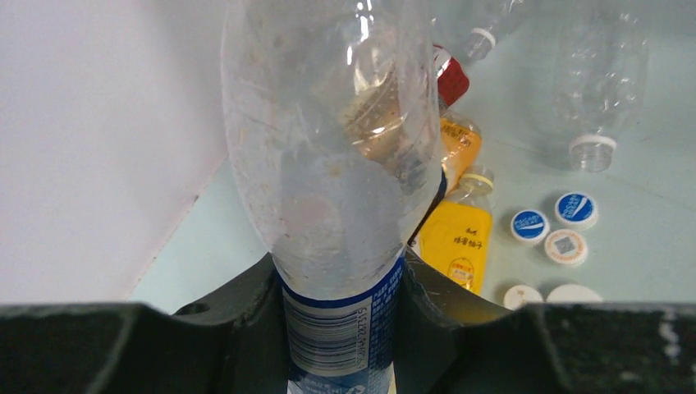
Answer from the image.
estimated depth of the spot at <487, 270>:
12.4 inches
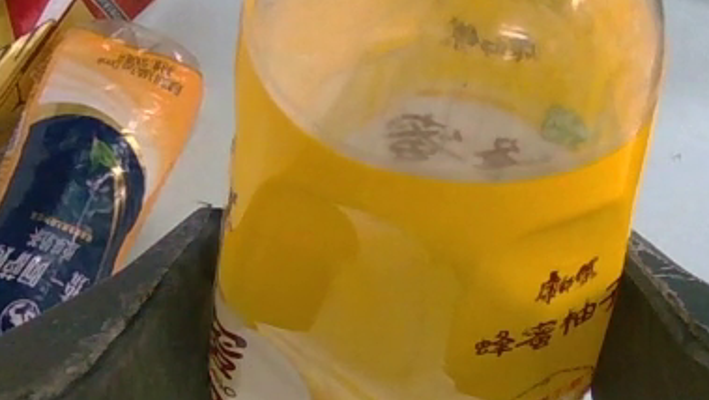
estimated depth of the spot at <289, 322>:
4.4 inches
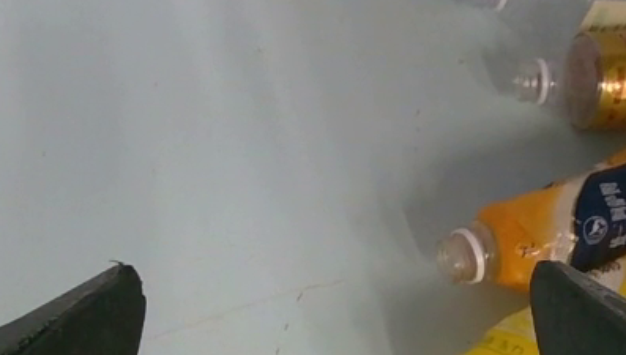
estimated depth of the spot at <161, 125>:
17.7 inches
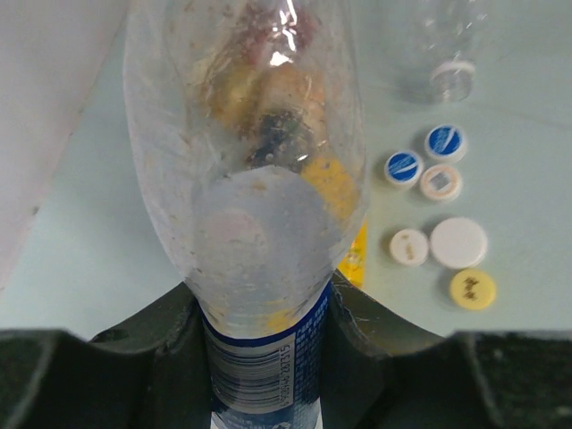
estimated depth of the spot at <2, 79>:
20.0 inches
